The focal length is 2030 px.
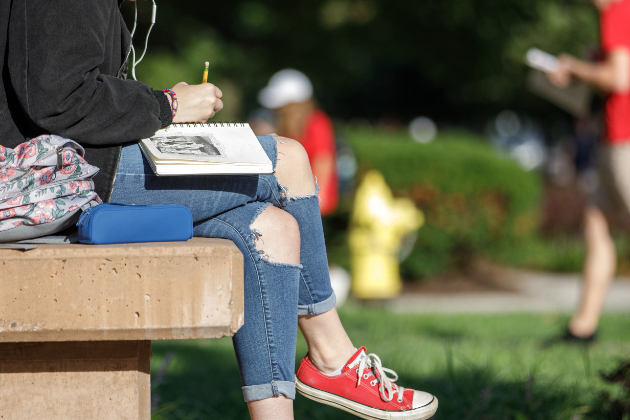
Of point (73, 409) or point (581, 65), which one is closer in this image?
point (73, 409)

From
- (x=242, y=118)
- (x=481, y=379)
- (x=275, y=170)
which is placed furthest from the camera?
(x=242, y=118)

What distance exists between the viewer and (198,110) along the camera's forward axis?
17.5 ft

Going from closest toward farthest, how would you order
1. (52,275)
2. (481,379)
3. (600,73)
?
(52,275), (481,379), (600,73)

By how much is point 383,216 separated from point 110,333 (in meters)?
13.3

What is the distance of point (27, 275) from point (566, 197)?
21.0 m

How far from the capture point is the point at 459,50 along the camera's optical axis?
28.6m

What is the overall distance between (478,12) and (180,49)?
11742mm

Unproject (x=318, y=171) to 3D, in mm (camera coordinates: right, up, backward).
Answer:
(30, 301, -15712)

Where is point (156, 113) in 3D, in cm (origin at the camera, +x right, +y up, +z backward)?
(-40, 24, -508)

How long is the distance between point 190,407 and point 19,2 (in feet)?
13.6

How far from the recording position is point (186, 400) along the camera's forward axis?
8.81 meters

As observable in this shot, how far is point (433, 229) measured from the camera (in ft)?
66.5

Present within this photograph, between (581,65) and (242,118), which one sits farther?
(242,118)

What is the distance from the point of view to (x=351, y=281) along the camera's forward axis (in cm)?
1811

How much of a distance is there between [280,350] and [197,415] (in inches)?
133

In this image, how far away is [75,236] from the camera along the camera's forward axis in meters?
4.74

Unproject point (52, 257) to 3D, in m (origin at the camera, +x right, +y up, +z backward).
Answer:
(-0.56, -0.10, -4.32)

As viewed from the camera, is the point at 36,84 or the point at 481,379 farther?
the point at 481,379

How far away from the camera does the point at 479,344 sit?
11.8 m

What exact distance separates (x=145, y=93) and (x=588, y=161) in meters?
37.0

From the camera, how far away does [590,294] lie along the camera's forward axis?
11287 millimetres

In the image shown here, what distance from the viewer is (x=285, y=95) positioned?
16.0m
